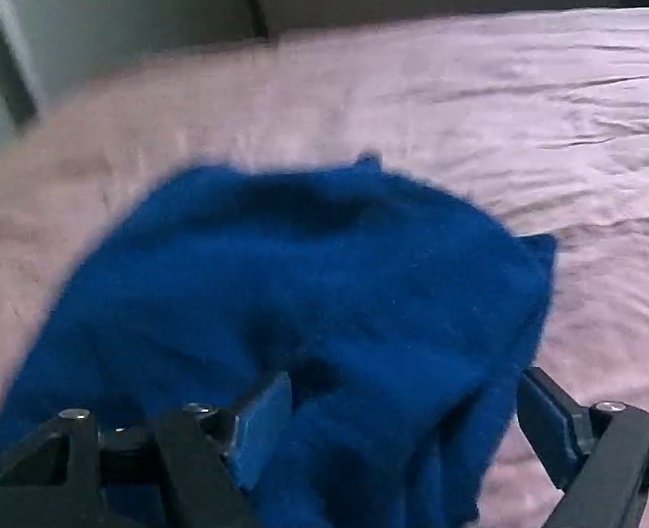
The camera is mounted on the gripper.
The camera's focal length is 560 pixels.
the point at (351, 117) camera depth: 42.7 cm
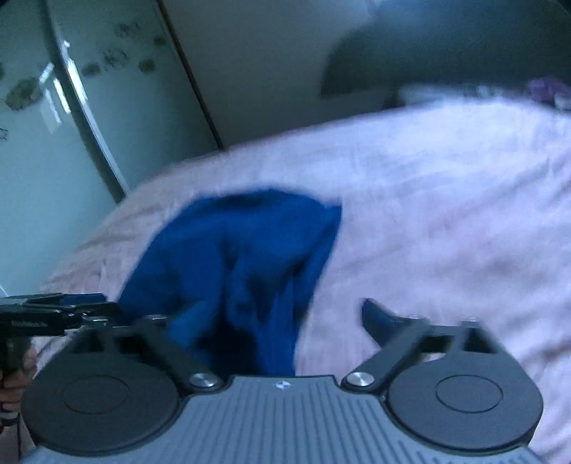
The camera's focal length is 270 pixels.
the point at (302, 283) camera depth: 21.0 cm
